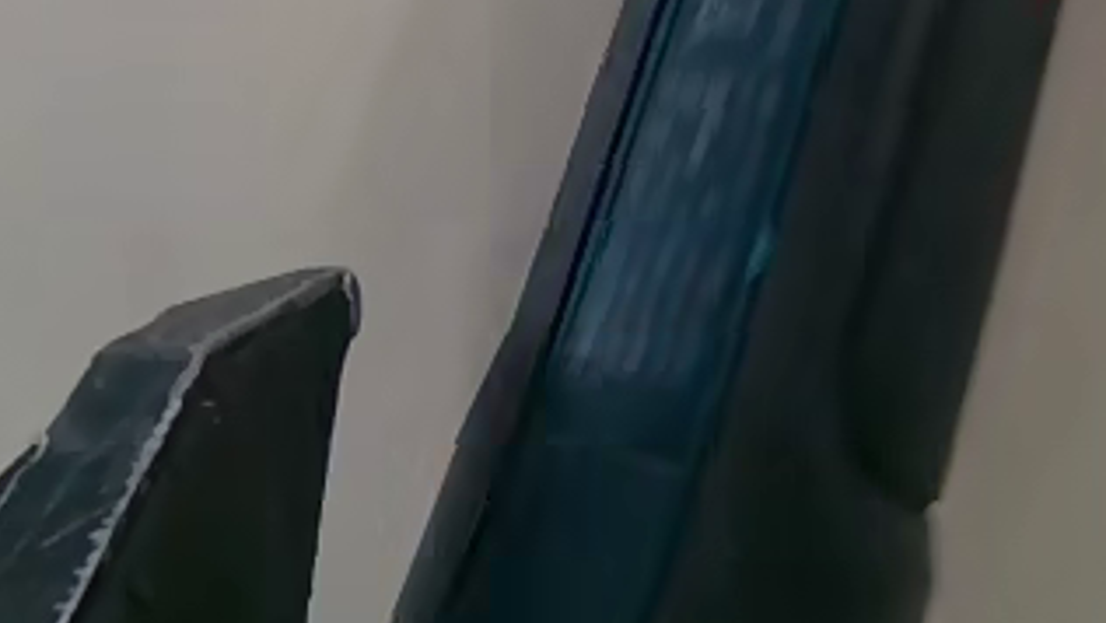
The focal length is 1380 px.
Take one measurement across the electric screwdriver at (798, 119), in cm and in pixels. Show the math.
Physical size ~ 3.1 cm
Edges: (604, 66), (1013, 179)
Size in pixels = sqrt((1013 - 604)**2 + (179 - 66)**2) = 424 px
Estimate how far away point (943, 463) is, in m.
0.096
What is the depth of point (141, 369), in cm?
7.6
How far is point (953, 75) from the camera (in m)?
0.097
